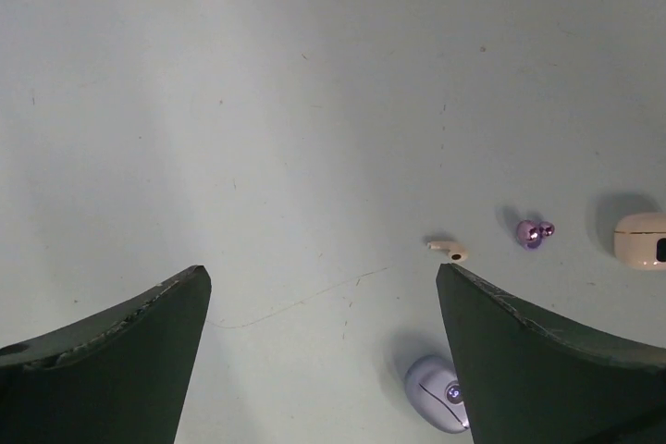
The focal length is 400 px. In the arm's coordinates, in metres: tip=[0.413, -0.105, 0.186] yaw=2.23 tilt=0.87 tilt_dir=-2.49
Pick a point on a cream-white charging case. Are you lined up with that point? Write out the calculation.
Cream-white charging case: at (651, 233)
Spot straight below the gripper: (324, 246)
Error right in the picture: about 0.254 m
Error up in the picture: about 0.009 m
Picture right, in the arm's axes = (cos(yaw), sin(yaw)) = (cos(2.23), sin(2.23)) = (-0.612, 0.790)
Picture up, in the arm's axes = (-sin(yaw), cos(yaw)) = (-0.790, -0.612)
Move = error right * picture right + error up * picture up = 0.254 * (-0.612, 0.790) + 0.009 * (-0.790, -0.612) = (-0.163, 0.195) m
New position = tip + move = (0.413, -0.105) + (-0.163, 0.195) = (0.250, 0.090) m
Distance to move = sqrt((-0.163)^2 + 0.195^2) = 0.254 m
Lined up (within 0.02 m)? 0.254 >= 0.02, so no
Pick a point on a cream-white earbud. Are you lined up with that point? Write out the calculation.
Cream-white earbud: at (455, 250)
Spot straight below the gripper: (324, 246)
Error right in the picture: about 0.106 m
Error up in the picture: about -0.004 m
Picture right, in the arm's axes = (cos(yaw), sin(yaw)) = (cos(2.23), sin(2.23)) = (-0.612, 0.790)
Picture up, in the arm's axes = (-sin(yaw), cos(yaw)) = (-0.790, -0.612)
Move = error right * picture right + error up * picture up = 0.106 * (-0.612, 0.790) + (-0.004) * (-0.790, -0.612) = (-0.062, 0.086) m
New position = tip + move = (0.413, -0.105) + (-0.062, 0.086) = (0.351, -0.019) m
Distance to move = sqrt((-0.062)^2 + 0.086^2) = 0.106 m
Lined up (within 0.02 m)? 0.106 >= 0.02, so no
